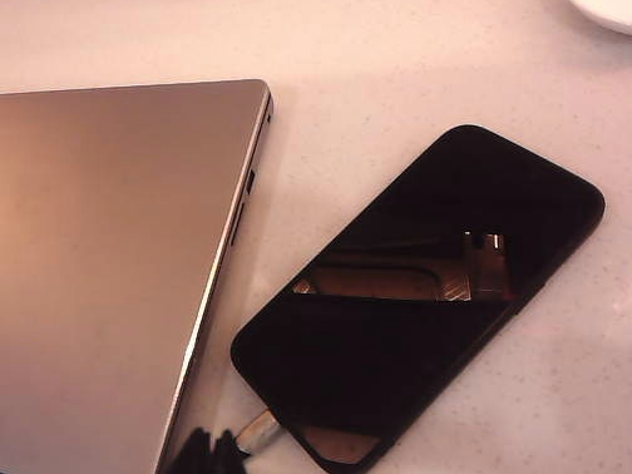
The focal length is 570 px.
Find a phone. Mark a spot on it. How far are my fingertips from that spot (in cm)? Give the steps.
Where the fingertips would meet: at (214, 454), depth ≈ 9.6 cm
Phone: at (384, 316), depth ≈ 24.3 cm
Forward = object depth - fingertip depth = 24.3 - 9.6 = 14.7 cm
Right of the fingertips ≈ 5.8 cm
Down from the fingertips ≈ -0.1 cm
Total distance = √(forward² + right² + down²) = √(14.7² + 5.8² + (-0.1)²) = 15.8 cm
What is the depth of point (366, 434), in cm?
22.1
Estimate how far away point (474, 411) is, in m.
0.223
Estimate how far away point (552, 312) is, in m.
0.234
